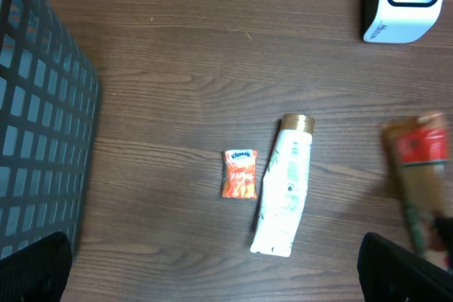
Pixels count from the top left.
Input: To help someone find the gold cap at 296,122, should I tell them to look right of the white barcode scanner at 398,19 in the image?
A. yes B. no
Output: B
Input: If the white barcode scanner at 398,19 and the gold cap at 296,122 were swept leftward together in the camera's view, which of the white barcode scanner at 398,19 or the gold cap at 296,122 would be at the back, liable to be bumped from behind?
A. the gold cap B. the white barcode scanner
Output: B
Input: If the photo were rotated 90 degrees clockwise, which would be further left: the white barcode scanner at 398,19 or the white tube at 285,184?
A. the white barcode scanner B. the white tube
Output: B
